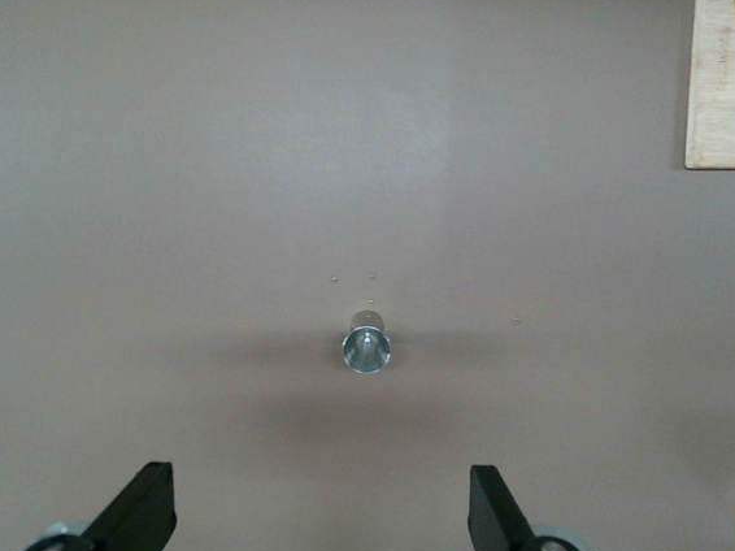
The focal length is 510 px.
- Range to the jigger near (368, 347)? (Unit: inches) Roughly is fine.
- About 22 in.
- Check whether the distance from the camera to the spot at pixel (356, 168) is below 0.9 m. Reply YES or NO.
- YES.
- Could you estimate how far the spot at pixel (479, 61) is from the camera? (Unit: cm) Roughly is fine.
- About 58 cm.
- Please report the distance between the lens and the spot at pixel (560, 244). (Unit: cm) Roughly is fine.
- About 61 cm.
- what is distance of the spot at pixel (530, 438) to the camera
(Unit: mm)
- About 634 mm.
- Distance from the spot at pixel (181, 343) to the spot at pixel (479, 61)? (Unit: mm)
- About 486 mm.
